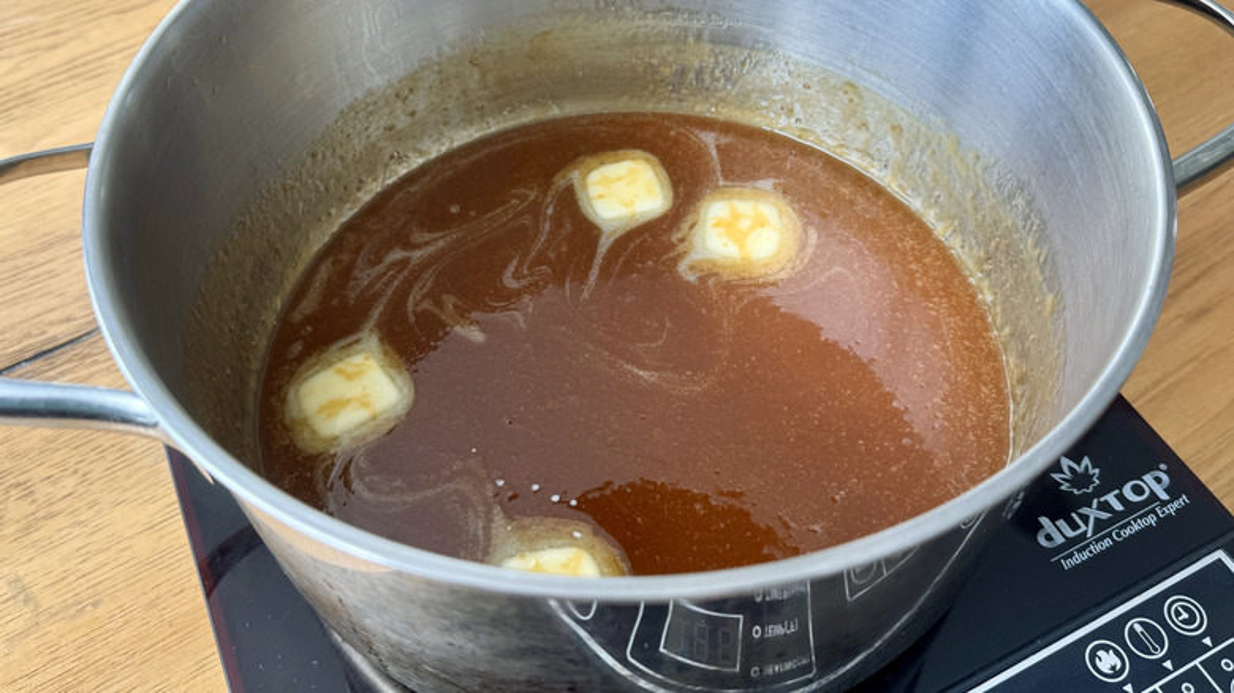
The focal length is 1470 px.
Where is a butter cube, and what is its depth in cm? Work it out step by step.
Position in the image: (348, 397)
Opposite edges: (290, 423), (404, 372)
Size in the image = sqrt((404 - 290)**2 + (423 - 372)**2) = 125 px
Physical size ~ 3.2 cm
Distance = focal length * physical size / size in the image = 1470 * 3.2 / 125 = 37.6 cm
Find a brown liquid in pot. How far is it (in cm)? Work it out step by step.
Position in the image: (646, 355)
Opposite edges: (272, 342), (1000, 374)
Size in the image = sqrt((1000 - 272)**2 + (374 - 342)**2) = 729 px
Physical size ~ 19.2 cm
Distance = focal length * physical size / size in the image = 1470 * 19.2 / 729 = 38.7 cm
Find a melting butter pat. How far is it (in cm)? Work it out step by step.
Position in the image: (556, 548)
Opposite edges: (489, 538), (625, 559)
Size in the image = sqrt((625 - 489)**2 + (559 - 538)**2) = 138 px
Physical size ~ 3.3 cm
Distance = focal length * physical size / size in the image = 1470 * 3.3 / 138 = 35.2 cm
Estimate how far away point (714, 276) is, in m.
0.407
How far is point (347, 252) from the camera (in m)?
0.419
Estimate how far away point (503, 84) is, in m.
0.437
